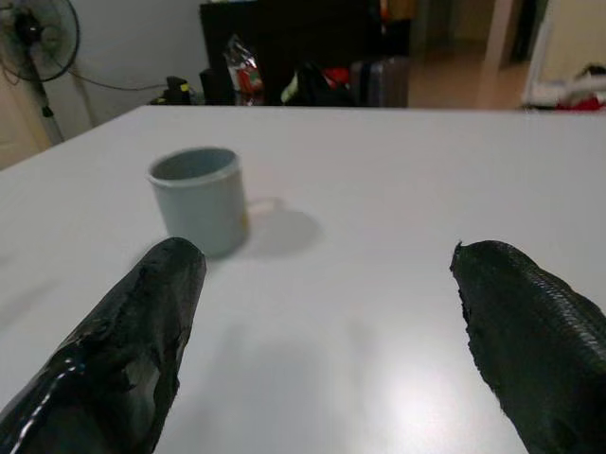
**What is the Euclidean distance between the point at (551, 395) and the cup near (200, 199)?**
Measured in 3D, the distance from the point at (551, 395) to the cup near (200, 199) is 28.8cm.

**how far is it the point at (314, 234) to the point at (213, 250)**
The point at (314, 234) and the point at (213, 250) sit about 9.7cm from each other.

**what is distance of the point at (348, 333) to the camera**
The range from the camera to the point at (348, 333) is 26.7cm.

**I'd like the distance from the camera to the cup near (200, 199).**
The cup near (200, 199) appears at a camera distance of 31.9cm.

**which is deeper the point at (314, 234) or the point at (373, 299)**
In terms of distance to the camera, between the point at (314, 234) and the point at (373, 299) the larger belongs to the point at (314, 234).

